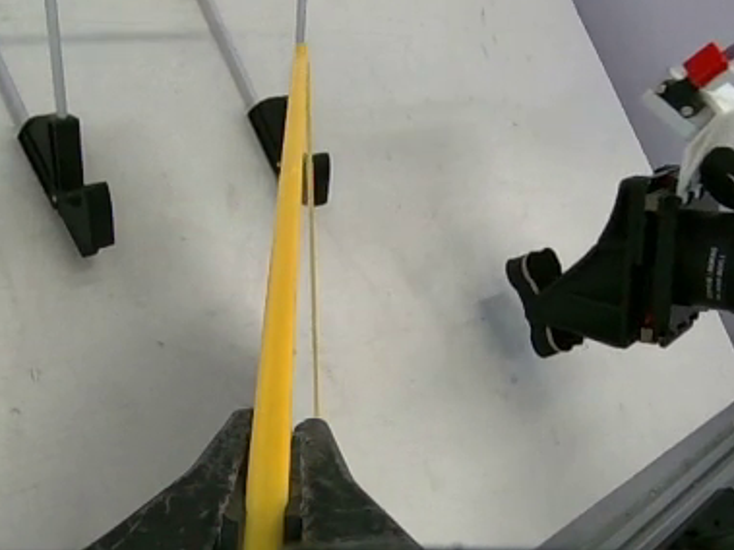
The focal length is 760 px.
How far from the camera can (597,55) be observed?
2.662 feet

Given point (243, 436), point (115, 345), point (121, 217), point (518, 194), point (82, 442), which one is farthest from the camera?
point (518, 194)

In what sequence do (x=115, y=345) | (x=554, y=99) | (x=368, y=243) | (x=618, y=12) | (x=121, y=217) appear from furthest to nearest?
1. (x=618, y=12)
2. (x=554, y=99)
3. (x=368, y=243)
4. (x=121, y=217)
5. (x=115, y=345)

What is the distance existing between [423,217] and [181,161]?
0.608 feet

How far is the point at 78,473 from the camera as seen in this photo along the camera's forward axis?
33.2cm

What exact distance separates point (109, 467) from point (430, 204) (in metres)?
0.308

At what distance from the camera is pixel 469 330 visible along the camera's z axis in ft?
1.758

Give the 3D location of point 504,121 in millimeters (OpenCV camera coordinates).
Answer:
(113, -127, 659)

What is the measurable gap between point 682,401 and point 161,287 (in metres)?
0.485

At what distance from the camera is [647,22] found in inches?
32.28

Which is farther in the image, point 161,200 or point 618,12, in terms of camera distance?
point 618,12

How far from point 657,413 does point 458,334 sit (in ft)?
0.748

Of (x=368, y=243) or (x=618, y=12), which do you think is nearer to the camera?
(x=368, y=243)

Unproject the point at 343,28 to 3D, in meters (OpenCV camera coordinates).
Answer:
(-0.018, -0.179, 0.573)

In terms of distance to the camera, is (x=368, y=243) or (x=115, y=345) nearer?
(x=115, y=345)

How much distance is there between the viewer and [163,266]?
15.83 inches

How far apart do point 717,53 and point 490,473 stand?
276mm

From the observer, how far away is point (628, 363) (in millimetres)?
644

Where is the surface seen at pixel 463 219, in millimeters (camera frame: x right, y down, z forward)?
(71, -40, 577)

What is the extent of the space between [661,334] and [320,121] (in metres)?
0.254

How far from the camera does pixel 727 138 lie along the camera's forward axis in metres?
0.439

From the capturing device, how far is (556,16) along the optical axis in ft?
2.585

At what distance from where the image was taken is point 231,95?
1.573ft
